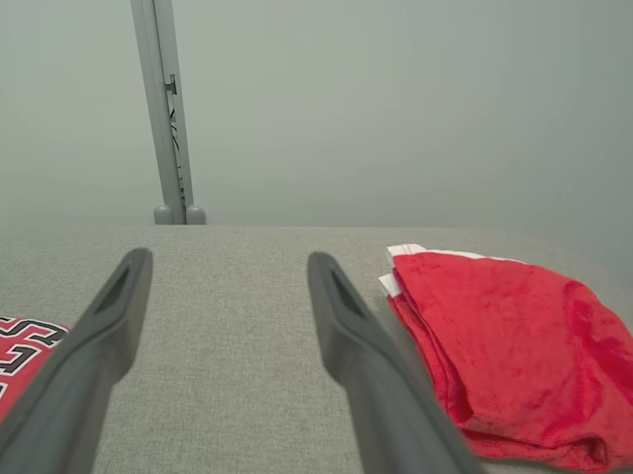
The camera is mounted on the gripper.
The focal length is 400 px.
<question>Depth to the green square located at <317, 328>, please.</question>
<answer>I don't see a green square.</answer>
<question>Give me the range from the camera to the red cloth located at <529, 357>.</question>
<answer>0.286 metres</answer>
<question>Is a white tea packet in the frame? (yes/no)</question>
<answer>no</answer>
